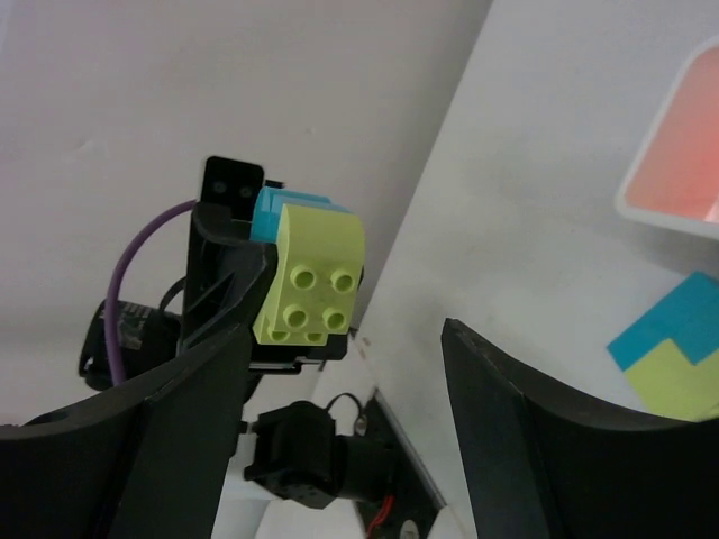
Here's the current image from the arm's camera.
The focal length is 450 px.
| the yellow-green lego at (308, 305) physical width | 32 millimeters |
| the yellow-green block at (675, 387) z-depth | 215 millimeters |
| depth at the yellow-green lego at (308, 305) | 176 millimeters |
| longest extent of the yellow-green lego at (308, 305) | 57 millimeters |
